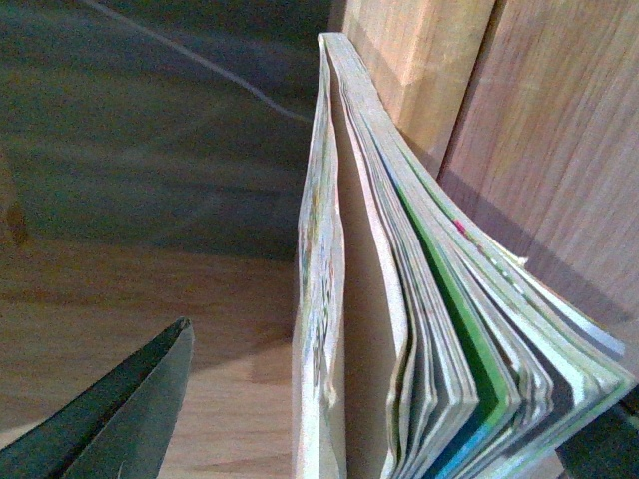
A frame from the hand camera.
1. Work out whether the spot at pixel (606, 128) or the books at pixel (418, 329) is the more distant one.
The spot at pixel (606, 128).
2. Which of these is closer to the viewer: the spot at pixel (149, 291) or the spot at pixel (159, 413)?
The spot at pixel (159, 413).
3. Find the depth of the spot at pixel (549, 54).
11.0 cm.
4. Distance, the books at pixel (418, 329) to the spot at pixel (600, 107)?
9.9 cm.
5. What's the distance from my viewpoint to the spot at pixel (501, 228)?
14.3 cm.
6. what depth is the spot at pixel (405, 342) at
8.0 cm.
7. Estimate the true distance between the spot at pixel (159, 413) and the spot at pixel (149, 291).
37.1 cm.
